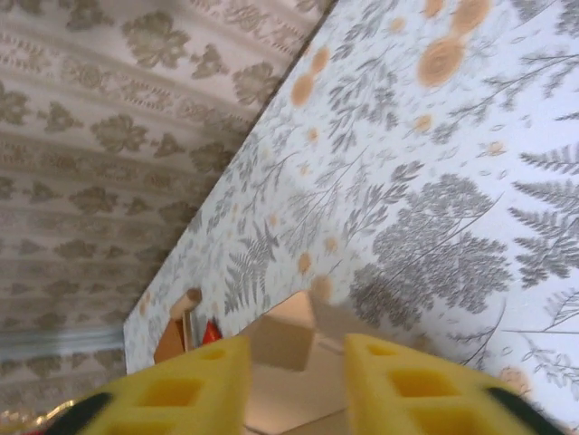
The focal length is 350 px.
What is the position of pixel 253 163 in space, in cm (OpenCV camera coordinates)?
(-5.4, -7.6, 50.2)

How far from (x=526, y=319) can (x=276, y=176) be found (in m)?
0.31

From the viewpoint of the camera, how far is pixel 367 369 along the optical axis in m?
0.07

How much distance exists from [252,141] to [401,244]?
0.29 m

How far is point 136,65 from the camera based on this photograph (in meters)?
0.41

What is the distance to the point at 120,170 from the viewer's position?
52.1 cm

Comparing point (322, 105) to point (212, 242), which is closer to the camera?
point (322, 105)

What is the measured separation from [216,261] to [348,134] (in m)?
0.30

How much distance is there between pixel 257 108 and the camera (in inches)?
20.01

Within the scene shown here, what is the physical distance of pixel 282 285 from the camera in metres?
0.42

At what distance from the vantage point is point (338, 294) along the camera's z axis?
0.35 meters

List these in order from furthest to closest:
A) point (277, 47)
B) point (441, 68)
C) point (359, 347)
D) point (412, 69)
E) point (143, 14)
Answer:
point (277, 47)
point (143, 14)
point (412, 69)
point (441, 68)
point (359, 347)

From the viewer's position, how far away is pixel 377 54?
0.35 meters

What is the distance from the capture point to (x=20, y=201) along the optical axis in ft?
1.67

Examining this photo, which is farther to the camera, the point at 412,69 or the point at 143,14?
the point at 143,14

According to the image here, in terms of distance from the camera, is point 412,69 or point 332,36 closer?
point 412,69

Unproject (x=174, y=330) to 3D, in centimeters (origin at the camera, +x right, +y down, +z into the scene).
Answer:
(-20.2, 19.3, 60.2)

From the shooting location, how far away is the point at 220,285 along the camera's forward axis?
0.54m

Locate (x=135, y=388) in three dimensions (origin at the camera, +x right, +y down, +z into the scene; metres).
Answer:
(-0.029, 0.032, 0.065)

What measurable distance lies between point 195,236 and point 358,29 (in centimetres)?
41.6

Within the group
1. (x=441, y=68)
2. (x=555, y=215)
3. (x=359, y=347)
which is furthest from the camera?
(x=441, y=68)

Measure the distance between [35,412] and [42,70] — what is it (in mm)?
745

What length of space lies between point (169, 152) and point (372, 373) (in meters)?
0.51
